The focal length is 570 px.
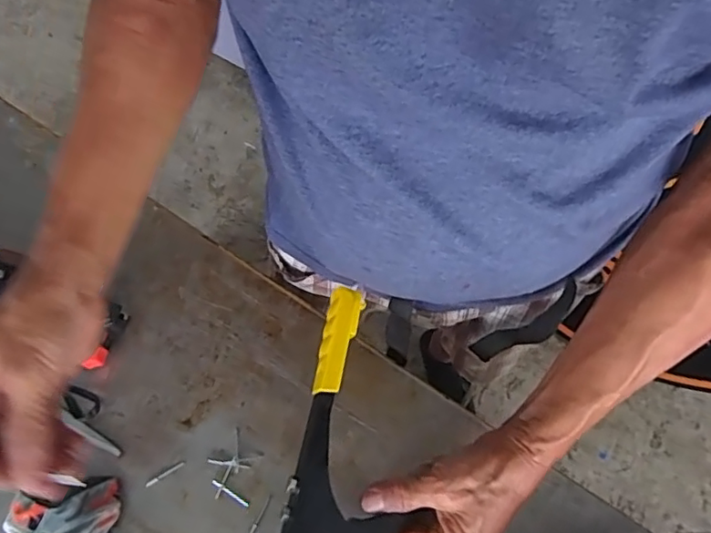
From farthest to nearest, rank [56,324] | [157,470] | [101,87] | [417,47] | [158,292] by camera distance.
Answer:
[158,292]
[157,470]
[101,87]
[56,324]
[417,47]

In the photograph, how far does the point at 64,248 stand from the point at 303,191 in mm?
153

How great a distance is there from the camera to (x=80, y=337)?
33.7 cm

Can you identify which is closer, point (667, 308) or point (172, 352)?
point (667, 308)

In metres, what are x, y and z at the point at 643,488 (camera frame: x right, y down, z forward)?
(0.631, 0.495, 1.311)

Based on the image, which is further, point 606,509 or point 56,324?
point 606,509

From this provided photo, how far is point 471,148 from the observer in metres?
0.320

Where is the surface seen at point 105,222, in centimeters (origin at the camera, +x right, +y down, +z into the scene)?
(-16.4, -2.8, 35.9)

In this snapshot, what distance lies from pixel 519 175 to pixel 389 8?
0.129 m

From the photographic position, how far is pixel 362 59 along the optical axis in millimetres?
252

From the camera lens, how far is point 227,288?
0.580 meters

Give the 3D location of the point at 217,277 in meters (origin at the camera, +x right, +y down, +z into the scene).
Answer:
(-0.146, 0.012, 0.582)

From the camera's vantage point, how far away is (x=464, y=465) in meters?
0.402

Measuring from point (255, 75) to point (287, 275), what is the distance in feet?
0.857

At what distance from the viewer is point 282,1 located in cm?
23.4

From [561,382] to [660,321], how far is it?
7.5 centimetres

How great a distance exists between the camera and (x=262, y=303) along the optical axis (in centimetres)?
57.7

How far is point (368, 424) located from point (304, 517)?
184 mm

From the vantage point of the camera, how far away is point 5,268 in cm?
53.3

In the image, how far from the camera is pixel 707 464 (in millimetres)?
1334

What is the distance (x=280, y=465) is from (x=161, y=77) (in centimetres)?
35.1

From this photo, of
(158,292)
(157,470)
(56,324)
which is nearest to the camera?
(56,324)
